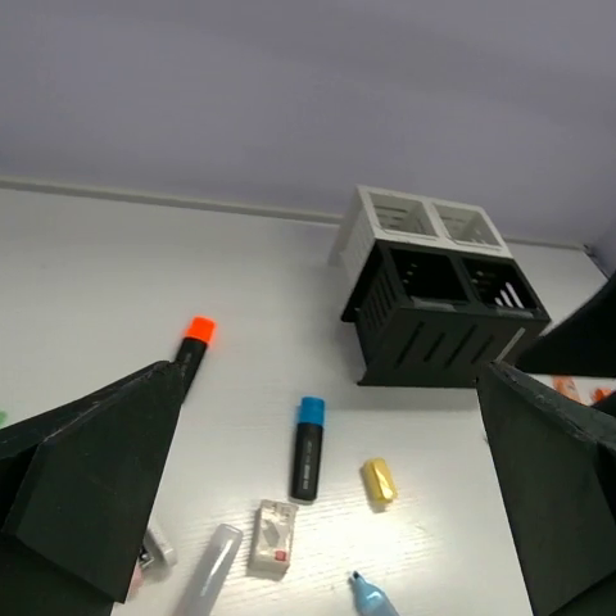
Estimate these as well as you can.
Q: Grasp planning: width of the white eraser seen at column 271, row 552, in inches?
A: 1.2 in.
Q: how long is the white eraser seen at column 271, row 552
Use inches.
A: 2.1 in.
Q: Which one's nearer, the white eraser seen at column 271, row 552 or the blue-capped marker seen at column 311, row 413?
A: The white eraser.
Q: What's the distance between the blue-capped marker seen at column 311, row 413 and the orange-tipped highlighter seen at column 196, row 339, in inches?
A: 5.5 in.
